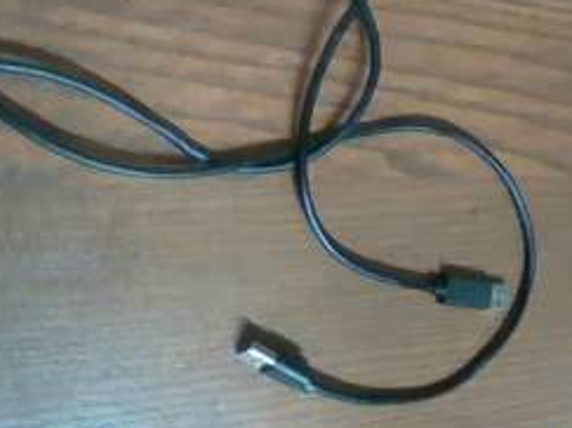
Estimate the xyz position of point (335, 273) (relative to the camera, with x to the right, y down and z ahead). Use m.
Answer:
(0.022, 0.026, 0.333)

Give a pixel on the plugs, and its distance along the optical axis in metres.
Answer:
(476,285), 0.353 metres

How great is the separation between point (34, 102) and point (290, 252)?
0.116 metres

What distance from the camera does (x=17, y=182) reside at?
28.5 cm

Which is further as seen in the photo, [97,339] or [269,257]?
[269,257]

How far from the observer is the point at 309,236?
1.077 ft

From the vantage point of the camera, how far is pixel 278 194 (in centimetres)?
32.3

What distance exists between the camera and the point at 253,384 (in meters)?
0.321

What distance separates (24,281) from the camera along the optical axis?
0.286 m

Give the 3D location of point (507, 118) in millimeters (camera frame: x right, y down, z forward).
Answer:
(109, -47, 366)

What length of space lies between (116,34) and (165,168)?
0.176 ft

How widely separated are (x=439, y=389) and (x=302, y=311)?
80 millimetres

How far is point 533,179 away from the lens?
37.4 cm

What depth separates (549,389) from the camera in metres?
0.382

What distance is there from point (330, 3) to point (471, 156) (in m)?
0.099

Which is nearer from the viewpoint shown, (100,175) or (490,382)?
(100,175)

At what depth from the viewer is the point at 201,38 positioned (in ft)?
1.010

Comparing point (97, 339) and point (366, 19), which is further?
point (366, 19)
